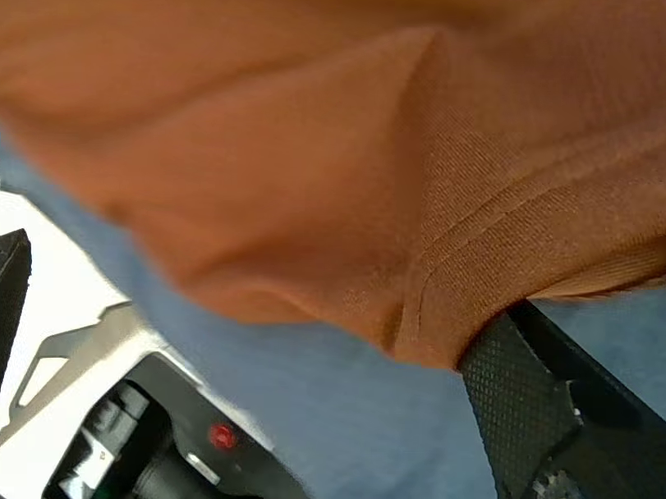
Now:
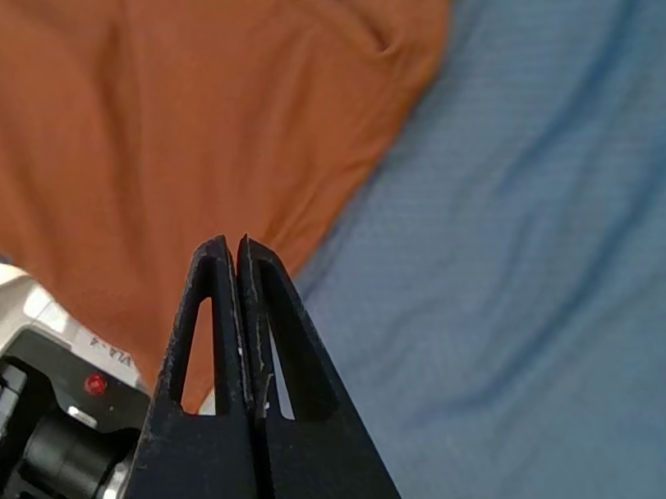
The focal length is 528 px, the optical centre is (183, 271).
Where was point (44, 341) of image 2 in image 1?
[170, 373]
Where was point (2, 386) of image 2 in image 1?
[120, 409]
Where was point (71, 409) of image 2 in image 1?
[191, 457]
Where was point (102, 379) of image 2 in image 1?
[231, 433]
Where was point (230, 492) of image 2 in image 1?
on the gripper
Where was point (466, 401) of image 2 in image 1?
out of view
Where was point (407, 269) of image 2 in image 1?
out of view
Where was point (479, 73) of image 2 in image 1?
out of view
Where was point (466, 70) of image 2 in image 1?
out of view
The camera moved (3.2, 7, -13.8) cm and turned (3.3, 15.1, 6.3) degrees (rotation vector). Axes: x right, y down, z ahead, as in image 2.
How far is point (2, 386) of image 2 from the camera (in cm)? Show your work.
Match in image 1: (120, 409)
Lens distortion: small
Without the rotation = (120, 409) rotated by (-3.3, -15.1, -6.3) degrees = (-12, 467)
Shift in y = 467 - 386 = 81 px
Pixels from centre = 467 - 271 = 196 px
Depth = (focal length × move down - pixels from centre × move ahead) / shift = (528 × 7 - 196 × (-13.8)) / 81 = (3696 - (-2704.8)) / 81 = 6400.8 / 81 = 79.0 cm
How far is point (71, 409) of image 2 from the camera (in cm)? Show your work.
Match in image 1: (191, 457)
Lens distortion: small
Without the rotation = (191, 457) rotated by (-3.3, -15.1, -6.3) degrees = (71, 503)
Shift in y = 503 - 409 = 94 px
Pixels from centre = 503 - 271 = 232 px
Depth = (focal length × move down - pixels from centre × move ahead) / shift = (528 × 7 - 232 × (-13.8)) / 94 = (3696 - (-3201.6)) / 94 = 6897.6 / 94 = 73.4 cm
